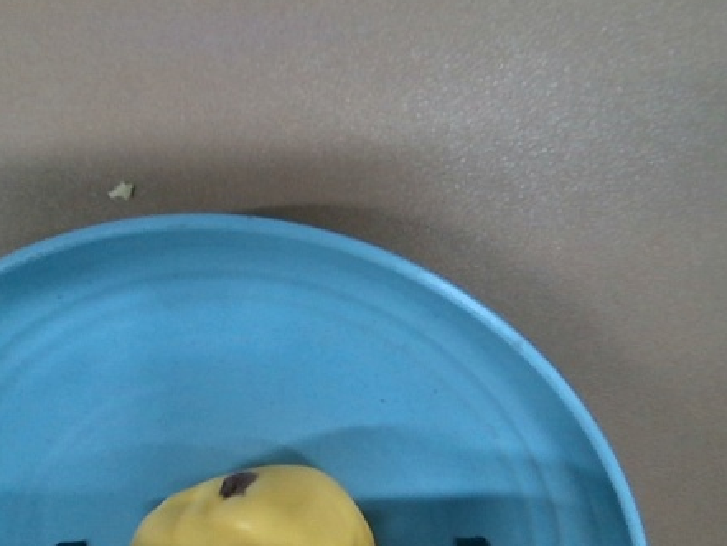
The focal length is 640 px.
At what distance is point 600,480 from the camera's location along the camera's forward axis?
14.0cm

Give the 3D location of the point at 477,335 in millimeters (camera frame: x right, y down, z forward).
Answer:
(24, 14, 139)

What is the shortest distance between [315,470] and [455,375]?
0.039 metres

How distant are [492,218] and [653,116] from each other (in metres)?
0.042

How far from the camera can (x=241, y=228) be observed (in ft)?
0.420

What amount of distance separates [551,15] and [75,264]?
0.384 ft

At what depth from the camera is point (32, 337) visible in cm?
14.1

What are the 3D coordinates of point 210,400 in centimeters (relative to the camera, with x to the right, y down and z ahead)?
(-3.7, 3.1, 15.0)

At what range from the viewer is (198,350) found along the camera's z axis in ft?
0.484

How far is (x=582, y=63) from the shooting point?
149mm

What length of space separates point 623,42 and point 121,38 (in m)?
0.112

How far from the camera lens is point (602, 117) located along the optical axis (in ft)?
0.494

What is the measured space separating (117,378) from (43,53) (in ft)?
0.251

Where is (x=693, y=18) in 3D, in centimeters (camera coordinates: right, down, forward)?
(7.2, -5.5, 14.9)

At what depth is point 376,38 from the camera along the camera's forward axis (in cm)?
14.6

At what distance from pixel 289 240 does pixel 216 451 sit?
5.8 cm

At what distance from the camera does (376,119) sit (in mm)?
148

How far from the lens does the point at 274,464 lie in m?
0.153
